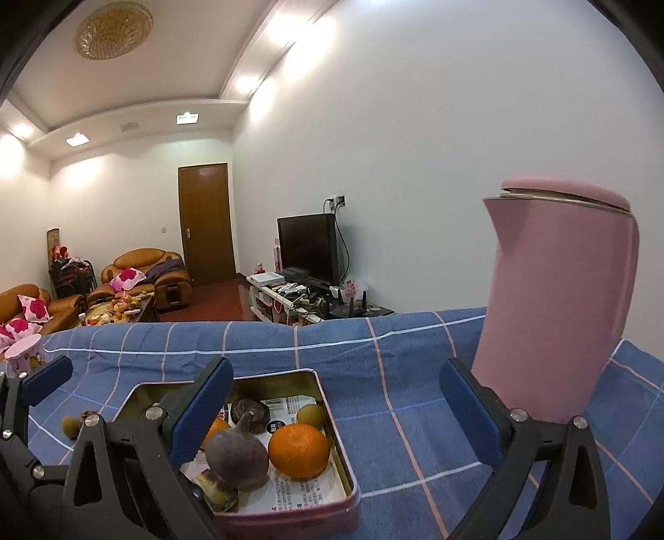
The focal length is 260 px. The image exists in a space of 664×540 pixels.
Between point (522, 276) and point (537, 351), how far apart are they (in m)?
0.055

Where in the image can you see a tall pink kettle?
(556, 324)

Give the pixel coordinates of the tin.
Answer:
(332, 416)

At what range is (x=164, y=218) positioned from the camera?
336.0cm

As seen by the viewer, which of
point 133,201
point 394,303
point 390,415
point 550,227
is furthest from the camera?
point 133,201

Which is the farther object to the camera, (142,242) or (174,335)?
(142,242)

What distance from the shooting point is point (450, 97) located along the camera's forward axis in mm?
792

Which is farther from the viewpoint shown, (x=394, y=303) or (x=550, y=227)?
(x=394, y=303)

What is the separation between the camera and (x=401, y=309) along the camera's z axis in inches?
52.55

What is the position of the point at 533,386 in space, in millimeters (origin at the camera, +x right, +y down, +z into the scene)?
(146, 74, 134)

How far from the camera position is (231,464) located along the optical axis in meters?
0.130

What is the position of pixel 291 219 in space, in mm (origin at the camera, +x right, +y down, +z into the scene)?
(-325, -499, 1870)

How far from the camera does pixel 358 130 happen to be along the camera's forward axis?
132.4 centimetres

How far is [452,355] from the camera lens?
26.6 centimetres

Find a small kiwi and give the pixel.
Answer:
[71, 426]

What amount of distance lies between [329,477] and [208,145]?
15.680 feet

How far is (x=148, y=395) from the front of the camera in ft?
0.656

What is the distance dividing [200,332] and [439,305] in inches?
42.09

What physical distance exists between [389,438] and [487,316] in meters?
0.140

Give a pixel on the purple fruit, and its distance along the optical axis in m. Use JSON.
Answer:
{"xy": [238, 459], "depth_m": 0.133}

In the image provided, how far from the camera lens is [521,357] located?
0.145 metres

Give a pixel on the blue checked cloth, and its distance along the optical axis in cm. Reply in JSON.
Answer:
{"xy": [399, 374], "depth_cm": 26.0}
